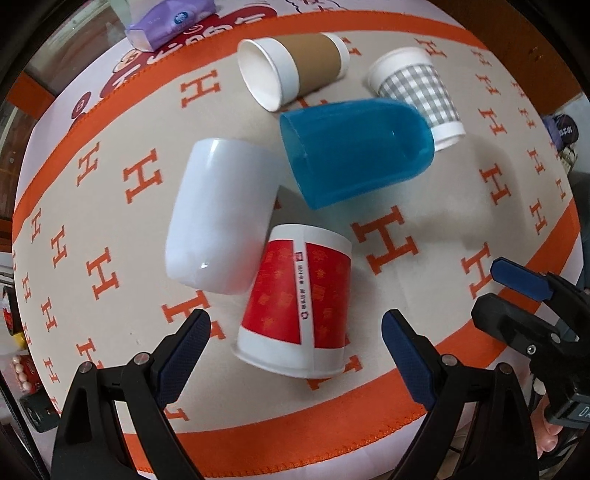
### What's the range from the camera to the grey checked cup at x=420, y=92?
Close to 0.125m.

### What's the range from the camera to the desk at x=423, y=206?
Close to 0.174m.

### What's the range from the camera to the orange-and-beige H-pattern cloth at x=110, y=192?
Close to 0.178m.

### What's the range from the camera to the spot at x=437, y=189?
Close to 0.175m.

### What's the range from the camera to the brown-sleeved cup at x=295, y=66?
Close to 0.130m.

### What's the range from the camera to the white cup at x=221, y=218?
Close to 0.122m.

